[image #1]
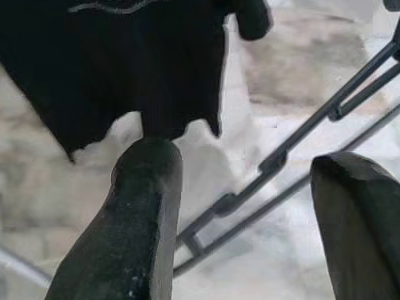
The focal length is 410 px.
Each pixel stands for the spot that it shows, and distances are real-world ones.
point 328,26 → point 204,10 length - 63.0 cm
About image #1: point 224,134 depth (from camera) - 95.6 cm
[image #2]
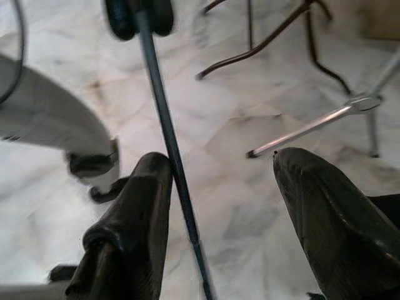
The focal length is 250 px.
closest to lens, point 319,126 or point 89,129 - point 89,129
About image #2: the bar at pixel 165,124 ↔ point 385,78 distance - 65.4 cm
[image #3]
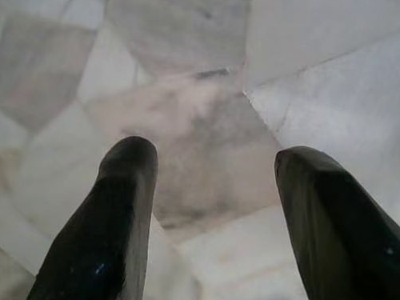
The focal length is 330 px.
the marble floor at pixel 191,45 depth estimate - 66.2 cm
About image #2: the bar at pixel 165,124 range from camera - 10.6 cm
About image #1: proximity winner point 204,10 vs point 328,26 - point 204,10
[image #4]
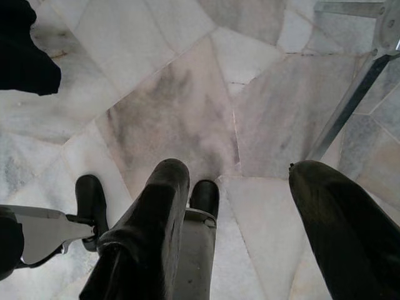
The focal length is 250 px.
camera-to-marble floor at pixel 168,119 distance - 65.1 cm
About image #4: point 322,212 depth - 7.5 cm
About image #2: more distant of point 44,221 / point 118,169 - point 44,221
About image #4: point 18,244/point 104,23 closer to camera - point 18,244
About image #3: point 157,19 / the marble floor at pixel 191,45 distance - 9.6 cm
